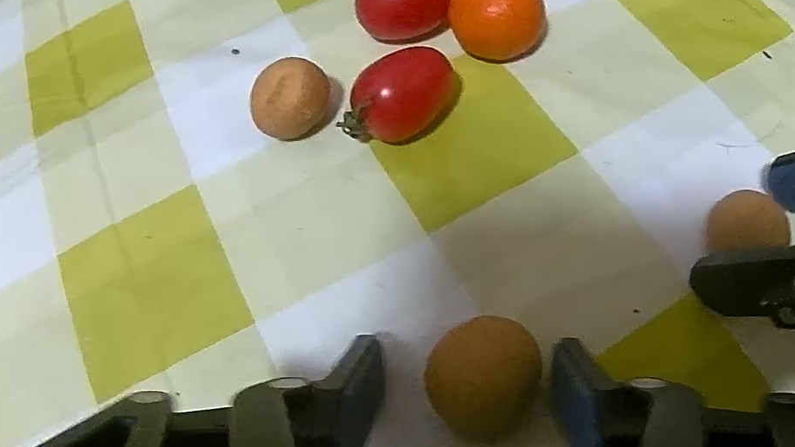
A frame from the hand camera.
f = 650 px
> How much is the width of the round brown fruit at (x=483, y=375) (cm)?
2.9cm.
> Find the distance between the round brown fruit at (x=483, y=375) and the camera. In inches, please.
5.6in.
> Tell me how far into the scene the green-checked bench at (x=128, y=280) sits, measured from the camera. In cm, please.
18.1cm.
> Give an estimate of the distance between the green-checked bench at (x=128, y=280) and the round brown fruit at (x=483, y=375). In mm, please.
118mm.
